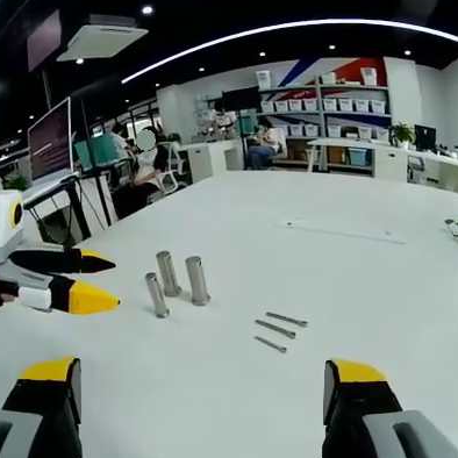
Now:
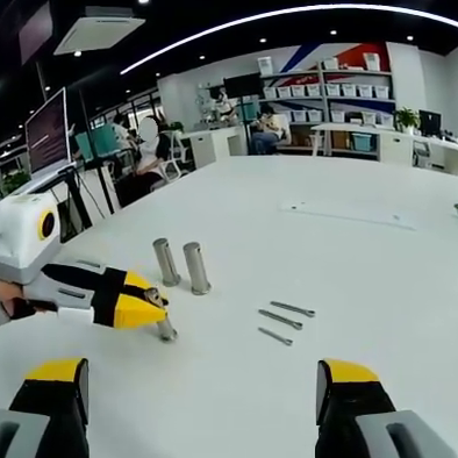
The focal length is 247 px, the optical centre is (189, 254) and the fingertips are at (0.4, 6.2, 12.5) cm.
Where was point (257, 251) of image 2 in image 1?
[254, 265]
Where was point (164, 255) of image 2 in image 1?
[166, 267]
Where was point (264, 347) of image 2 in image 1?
[260, 356]
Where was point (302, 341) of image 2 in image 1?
[295, 349]
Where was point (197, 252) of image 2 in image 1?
[198, 266]
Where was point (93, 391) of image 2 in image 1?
[86, 392]
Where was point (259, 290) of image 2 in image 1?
[256, 300]
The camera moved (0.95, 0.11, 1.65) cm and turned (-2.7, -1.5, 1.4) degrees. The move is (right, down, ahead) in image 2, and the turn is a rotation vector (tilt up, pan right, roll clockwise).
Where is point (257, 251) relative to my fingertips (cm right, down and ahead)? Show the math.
Match in image 1: (254, 265)
Lens distortion: small
With the camera's turn undone = (254, 265) rotated by (2.7, 1.5, -1.4) degrees = (261, 252)
Disparity in x = 261 − 257 = 4 px, too small to triangulate
Depth ≈ 36.5 cm
Right of the camera ≈ 10.3 cm
Down from the camera ≈ -0.4 cm
Offset = (right, down, depth) − fingertips = (10.3, -0.4, 36.5) − (0.4, 6.2, 12.5) = (9.9, -6.6, 24.0) cm
Between the fingers? no
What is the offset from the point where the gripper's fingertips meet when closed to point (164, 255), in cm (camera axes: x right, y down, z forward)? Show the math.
Match in image 1: (166, 267)
Lens distortion: small
With the camera's turn undone = (166, 267) rotated by (2.7, 1.5, -1.4) degrees = (173, 256)
Disparity in x = 173 − 164 = 9 px, too small to triangulate
Depth ≈ 31.7 cm
Right of the camera = (x − centre x) × depth / focal length = (164 − 189) × 31.7 / 247 = -3.2 cm
Down from the camera = (y − centre y) × depth / focal length = (255 − 254) × 31.7 / 247 = 0.1 cm
Offset = (right, down, depth) − fingertips = (-3.2, 0.1, 31.7) − (0.4, 6.2, 12.5) = (-3.6, -6.1, 19.2) cm
Between the fingers? no
